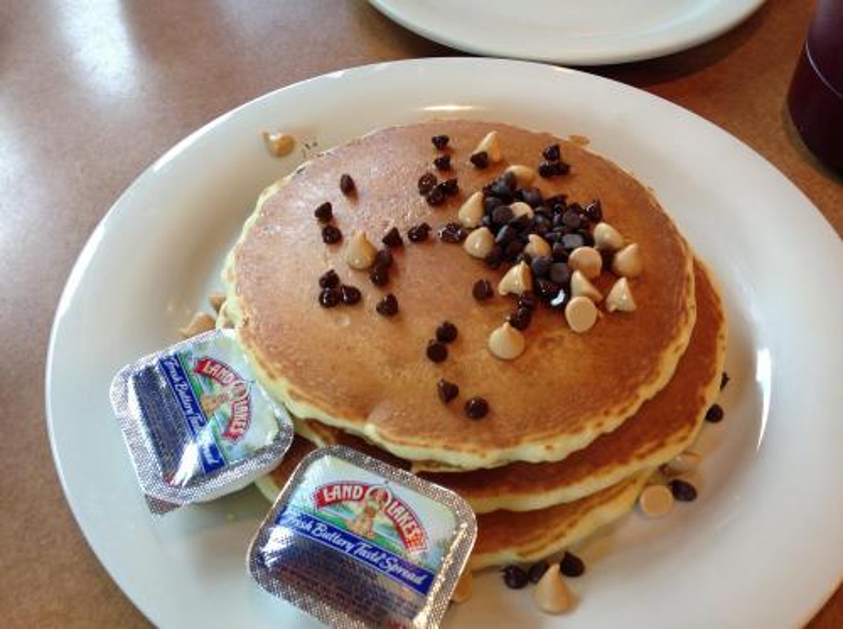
Q: the foil lid on butter packet at pixel (363, 543), width
A: 49 mm
Q: what's the real distance the pancake at pixel (435, 290) to the foil lid on butter packet at pixel (363, 543)
A: 70 mm
Q: need width of the pancake at pixel (435, 290)
A: 119 mm
